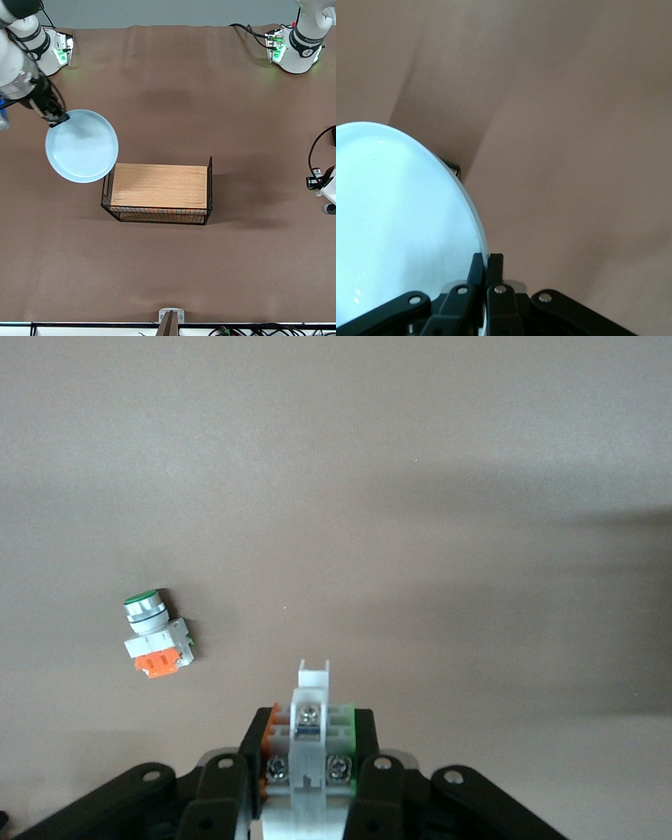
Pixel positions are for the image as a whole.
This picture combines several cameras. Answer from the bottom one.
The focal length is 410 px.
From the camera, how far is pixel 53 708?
0.354 m

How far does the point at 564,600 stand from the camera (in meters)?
0.317

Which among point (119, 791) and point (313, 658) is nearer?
point (119, 791)

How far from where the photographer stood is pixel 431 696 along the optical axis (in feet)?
1.127

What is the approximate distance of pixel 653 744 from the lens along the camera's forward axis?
0.352 metres

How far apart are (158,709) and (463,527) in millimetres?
295

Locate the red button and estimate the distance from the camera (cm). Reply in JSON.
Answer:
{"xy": [313, 718], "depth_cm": 12.7}

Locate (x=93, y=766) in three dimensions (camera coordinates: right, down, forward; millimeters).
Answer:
(-227, 160, 371)

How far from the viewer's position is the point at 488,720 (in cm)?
34.9

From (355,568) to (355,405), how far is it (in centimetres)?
11.5

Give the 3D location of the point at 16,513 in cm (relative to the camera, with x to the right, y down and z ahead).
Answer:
(-24.4, -6.0, 30.5)

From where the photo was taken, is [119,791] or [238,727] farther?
[238,727]

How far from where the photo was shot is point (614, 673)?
334 millimetres

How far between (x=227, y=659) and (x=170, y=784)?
23.3 centimetres

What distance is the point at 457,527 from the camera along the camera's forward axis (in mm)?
302

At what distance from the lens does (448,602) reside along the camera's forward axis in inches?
12.56

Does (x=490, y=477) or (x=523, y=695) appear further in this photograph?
(x=523, y=695)

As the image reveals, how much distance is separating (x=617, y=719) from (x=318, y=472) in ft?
1.064
